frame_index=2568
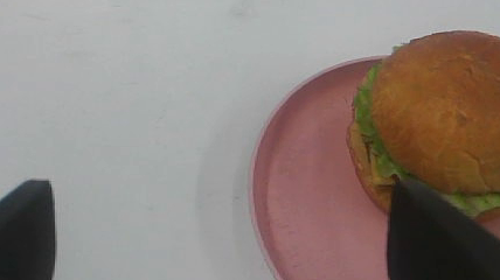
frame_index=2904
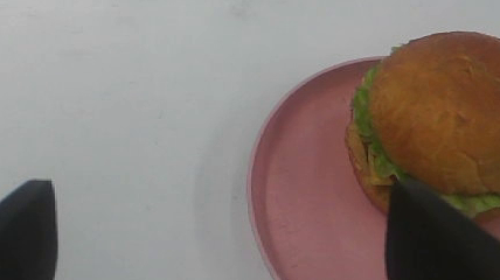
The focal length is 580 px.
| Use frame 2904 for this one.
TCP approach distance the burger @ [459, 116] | 0.169 meters |
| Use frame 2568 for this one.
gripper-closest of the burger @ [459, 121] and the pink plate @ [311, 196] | the burger |
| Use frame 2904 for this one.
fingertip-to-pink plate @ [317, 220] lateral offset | 0.064 meters right |
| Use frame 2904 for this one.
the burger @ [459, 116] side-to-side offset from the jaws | 0.125 meters right |
